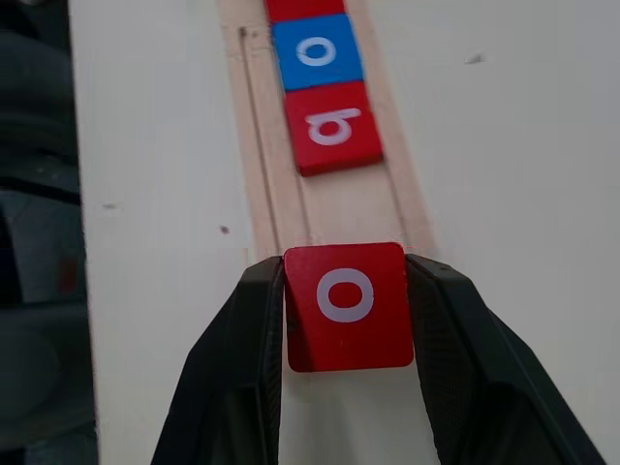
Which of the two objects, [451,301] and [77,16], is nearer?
[451,301]

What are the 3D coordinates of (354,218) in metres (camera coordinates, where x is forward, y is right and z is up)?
(0.141, 0.018, 0.005)

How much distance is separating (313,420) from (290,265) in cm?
6.0

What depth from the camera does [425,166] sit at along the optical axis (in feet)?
0.474

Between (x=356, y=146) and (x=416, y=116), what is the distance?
33 mm

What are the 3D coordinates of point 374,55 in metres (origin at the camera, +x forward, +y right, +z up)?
(0.155, 0.029, 0.072)

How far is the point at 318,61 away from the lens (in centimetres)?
14.0

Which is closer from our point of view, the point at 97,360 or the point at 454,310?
the point at 454,310

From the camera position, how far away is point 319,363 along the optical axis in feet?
0.308

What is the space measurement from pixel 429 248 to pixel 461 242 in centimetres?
1.2

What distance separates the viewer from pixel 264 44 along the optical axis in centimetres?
15.7

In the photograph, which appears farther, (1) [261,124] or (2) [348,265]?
(1) [261,124]

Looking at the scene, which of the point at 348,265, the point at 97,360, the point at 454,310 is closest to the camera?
the point at 454,310

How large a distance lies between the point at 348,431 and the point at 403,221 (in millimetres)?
74

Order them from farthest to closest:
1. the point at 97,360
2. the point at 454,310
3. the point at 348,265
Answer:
the point at 97,360, the point at 348,265, the point at 454,310

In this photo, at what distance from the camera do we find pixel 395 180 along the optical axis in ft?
0.471

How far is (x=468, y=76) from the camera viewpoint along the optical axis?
0.158 metres

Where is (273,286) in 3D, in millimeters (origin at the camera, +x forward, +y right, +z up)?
(80, -6, -11)

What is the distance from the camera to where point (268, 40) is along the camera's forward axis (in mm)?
156

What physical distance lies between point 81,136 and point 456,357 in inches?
6.34

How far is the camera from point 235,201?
0.148 m

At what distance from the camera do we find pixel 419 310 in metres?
0.086

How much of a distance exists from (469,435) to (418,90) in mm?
129
